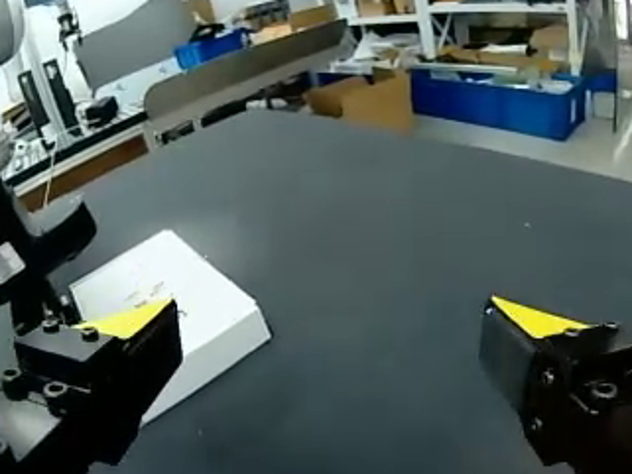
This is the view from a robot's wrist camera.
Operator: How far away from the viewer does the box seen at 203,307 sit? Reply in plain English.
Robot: The box seen at 203,307 sits 0.340 m from the camera.
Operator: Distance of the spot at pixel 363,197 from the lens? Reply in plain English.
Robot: The spot at pixel 363,197 lies at roughly 0.508 m from the camera.
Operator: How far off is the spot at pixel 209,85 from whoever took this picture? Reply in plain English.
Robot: Along the camera's viewing axis, the spot at pixel 209,85 is 1.935 m out.
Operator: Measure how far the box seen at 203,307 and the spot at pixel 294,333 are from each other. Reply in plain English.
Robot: The real-world distance between the box seen at 203,307 and the spot at pixel 294,333 is approximately 0.079 m.
